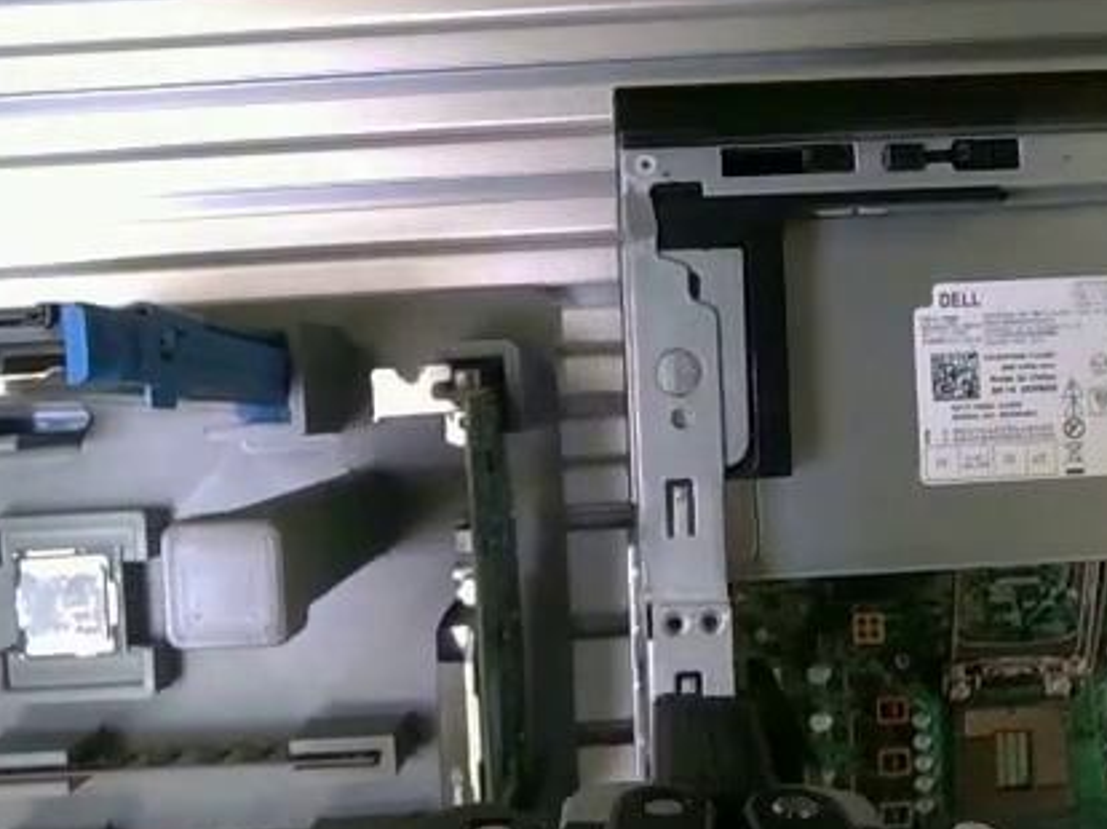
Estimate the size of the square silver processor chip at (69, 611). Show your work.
True span ≈ 3.5 cm
Edges: (69, 554), (69, 656)
Span in the image = 656 - 554 = 102 px
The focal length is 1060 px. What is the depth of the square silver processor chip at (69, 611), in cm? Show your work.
Depth = focal length * true span / span in the image = 1060 * 3.5 / 102 = 36.4 cm
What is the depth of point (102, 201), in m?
0.38
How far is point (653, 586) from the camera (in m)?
0.21
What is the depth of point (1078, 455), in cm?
22.5
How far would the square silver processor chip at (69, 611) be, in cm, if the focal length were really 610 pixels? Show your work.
Depth = focal length * true span / span in the image = 610 * 3.5 / 102 = 20.9 cm
